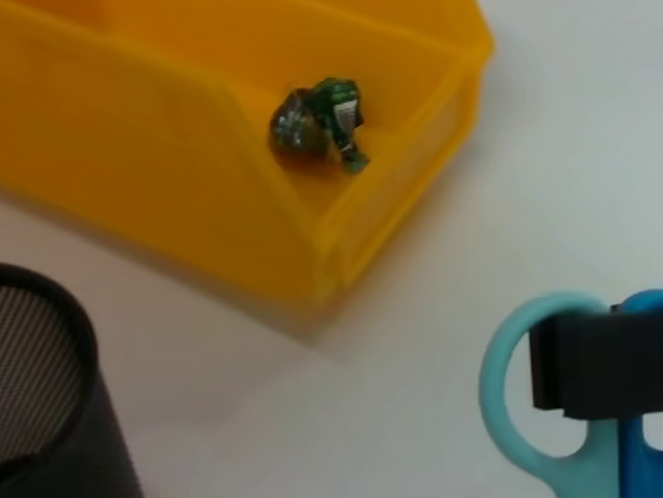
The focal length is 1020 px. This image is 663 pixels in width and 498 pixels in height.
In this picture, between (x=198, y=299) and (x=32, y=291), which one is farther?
(x=198, y=299)

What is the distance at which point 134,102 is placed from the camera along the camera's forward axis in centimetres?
35.8

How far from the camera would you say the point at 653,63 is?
523mm

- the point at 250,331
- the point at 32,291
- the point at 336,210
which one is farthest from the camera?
the point at 250,331

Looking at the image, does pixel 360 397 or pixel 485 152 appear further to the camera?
pixel 485 152

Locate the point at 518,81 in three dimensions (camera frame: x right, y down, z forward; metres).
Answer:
(0.095, -0.085, 0.518)

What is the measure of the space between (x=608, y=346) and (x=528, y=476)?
0.156m

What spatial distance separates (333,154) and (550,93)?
0.123 m

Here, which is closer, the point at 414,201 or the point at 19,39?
the point at 19,39

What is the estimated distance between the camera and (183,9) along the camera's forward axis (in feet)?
1.647

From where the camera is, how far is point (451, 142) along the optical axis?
0.437m

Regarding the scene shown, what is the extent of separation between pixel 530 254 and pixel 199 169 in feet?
0.495

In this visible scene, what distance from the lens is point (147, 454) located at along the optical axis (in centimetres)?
37.4

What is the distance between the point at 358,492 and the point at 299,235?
0.092 m

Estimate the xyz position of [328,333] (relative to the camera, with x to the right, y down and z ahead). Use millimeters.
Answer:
(-1, 34, 409)

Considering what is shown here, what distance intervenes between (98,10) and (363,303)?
215 mm

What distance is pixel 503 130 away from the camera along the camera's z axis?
19.39 inches

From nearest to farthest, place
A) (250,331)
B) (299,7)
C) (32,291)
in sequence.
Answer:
(32,291) → (250,331) → (299,7)

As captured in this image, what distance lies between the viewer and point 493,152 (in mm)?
481

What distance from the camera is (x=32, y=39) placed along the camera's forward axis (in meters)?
0.365

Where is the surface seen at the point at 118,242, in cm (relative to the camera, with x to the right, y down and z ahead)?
(-9.1, -0.3, 45.0)

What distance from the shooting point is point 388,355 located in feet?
1.314

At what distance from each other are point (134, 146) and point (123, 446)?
0.396ft
